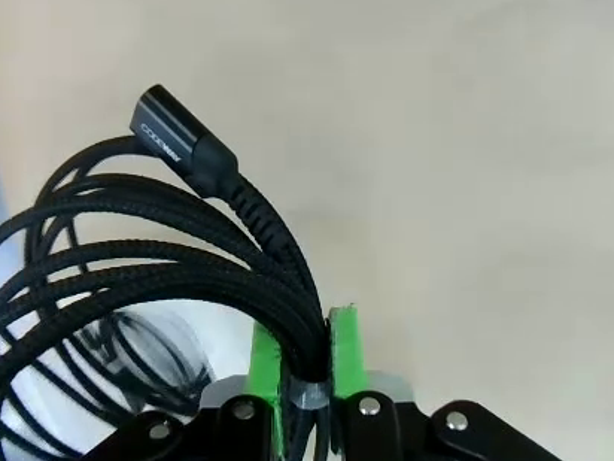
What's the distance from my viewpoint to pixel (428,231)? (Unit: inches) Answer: Around 15.3in.
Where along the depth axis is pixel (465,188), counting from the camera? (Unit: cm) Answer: I'd say 36.9cm.
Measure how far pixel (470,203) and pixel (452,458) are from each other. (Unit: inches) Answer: Somewhere around 11.6in.
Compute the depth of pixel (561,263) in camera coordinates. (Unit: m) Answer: Maybe 0.375m.
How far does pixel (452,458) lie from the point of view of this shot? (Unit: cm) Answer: Roughly 9.8cm from the viewpoint.
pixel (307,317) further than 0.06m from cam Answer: yes
